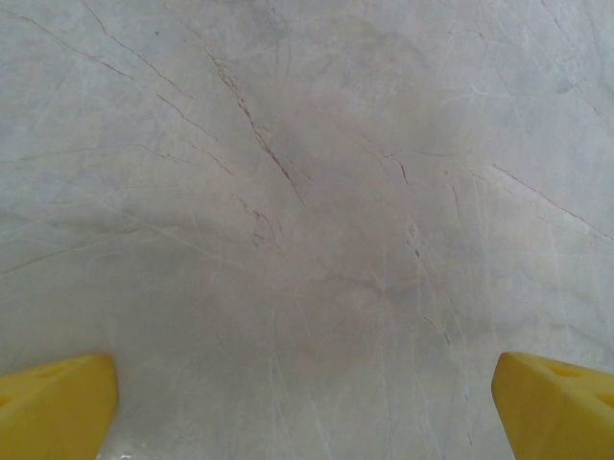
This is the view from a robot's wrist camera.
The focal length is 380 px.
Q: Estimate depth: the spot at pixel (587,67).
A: 6.2 inches.
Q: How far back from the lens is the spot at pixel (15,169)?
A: 3.4 inches.
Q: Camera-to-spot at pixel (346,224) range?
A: 4.6 inches.
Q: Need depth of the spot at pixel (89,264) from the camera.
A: 3.6 inches.
